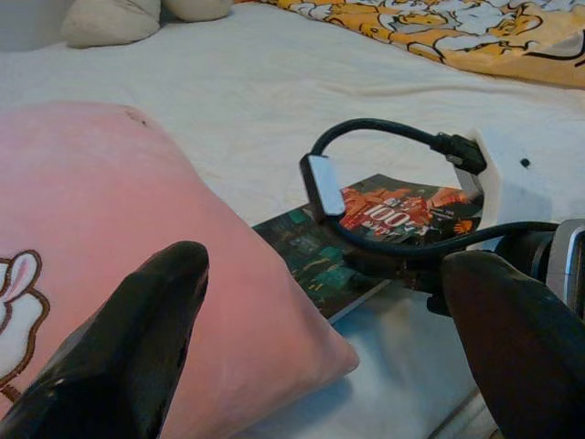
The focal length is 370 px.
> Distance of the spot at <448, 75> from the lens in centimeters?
64.4 centimetres
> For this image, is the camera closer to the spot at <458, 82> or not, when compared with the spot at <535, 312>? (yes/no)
no
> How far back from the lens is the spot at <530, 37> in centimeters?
70.6 centimetres
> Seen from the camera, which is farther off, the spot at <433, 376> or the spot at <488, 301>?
the spot at <433, 376>
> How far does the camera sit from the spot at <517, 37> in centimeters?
71.8 centimetres
